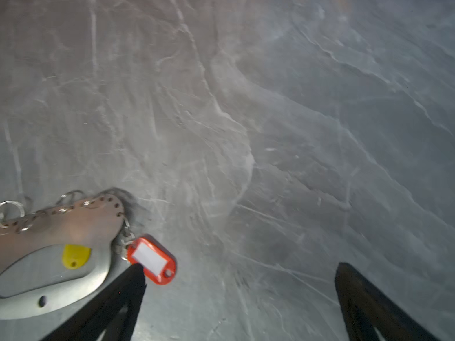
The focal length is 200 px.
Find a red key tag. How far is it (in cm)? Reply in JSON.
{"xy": [153, 260], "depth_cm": 17.5}
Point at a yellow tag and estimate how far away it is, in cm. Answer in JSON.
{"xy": [76, 255], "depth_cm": 18.1}
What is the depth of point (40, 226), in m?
0.192
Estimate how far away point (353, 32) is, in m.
0.259
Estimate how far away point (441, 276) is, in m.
0.161
